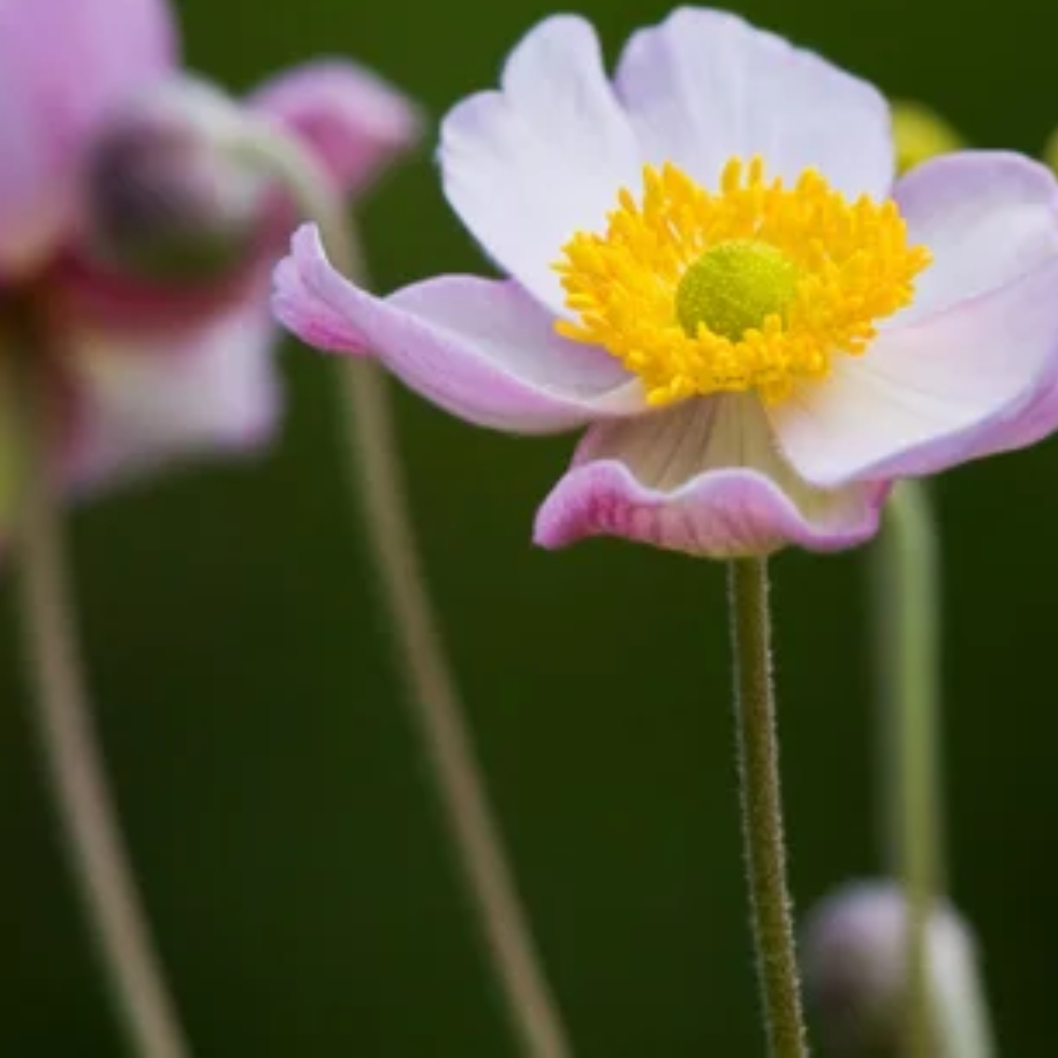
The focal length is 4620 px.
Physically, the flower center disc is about 2.4 centimeters in length.
